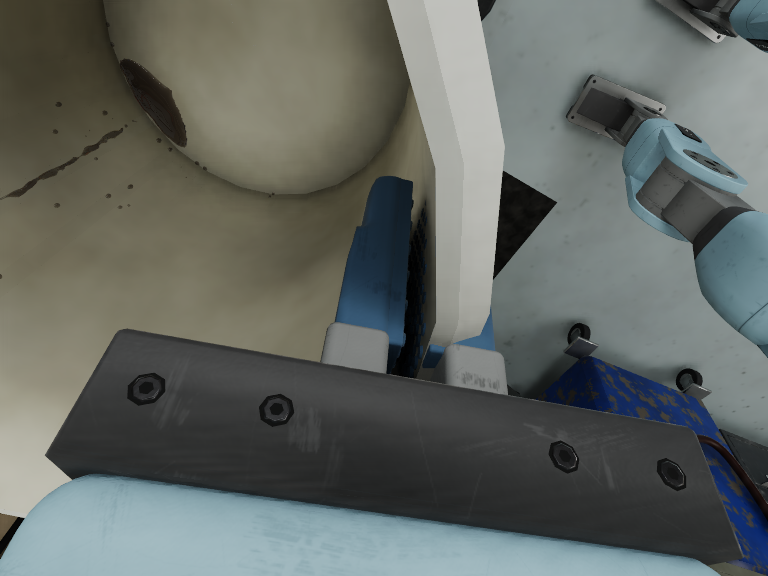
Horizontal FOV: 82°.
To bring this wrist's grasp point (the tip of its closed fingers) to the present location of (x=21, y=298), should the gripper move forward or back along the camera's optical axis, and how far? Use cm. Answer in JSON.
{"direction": "forward", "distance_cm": 6.8}

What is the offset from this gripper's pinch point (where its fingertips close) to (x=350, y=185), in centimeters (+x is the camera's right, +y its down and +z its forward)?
(-2.9, -5.3, 16.6)

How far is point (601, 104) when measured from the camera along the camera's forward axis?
3.830 feet

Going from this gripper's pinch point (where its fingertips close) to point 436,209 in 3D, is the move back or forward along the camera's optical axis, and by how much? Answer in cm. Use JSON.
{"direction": "back", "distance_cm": 6.4}

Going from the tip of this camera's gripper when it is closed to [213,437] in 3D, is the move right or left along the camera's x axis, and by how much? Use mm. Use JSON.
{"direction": "left", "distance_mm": 29}

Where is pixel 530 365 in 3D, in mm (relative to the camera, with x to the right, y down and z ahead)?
(616, 326, 1845)

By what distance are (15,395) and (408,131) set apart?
204 mm

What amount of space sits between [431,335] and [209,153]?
0.285 m

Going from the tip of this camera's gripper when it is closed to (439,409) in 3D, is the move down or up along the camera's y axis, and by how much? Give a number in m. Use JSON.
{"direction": "down", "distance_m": 0.035}

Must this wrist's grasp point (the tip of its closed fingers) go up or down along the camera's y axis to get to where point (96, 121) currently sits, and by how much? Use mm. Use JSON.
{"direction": "up", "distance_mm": 83}

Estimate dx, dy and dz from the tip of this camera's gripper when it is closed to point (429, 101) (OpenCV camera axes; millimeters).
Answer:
(-1, -8, -73)

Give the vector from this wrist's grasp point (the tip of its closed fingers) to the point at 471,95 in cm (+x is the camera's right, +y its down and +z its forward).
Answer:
(0.5, -0.9, -7.2)

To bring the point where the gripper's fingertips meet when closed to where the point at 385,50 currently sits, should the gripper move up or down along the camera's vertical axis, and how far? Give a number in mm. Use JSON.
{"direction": "up", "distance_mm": 125}

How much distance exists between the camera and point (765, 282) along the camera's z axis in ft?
1.741

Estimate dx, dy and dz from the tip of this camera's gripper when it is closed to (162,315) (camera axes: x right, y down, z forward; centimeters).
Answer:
(-12.0, 3.0, 9.5)

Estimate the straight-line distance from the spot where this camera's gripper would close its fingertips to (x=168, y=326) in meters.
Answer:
0.151

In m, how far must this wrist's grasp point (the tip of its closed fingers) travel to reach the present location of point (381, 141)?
0.183

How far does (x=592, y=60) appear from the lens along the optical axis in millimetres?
1139

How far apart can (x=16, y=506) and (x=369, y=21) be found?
278 millimetres

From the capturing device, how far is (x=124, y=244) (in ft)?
0.806
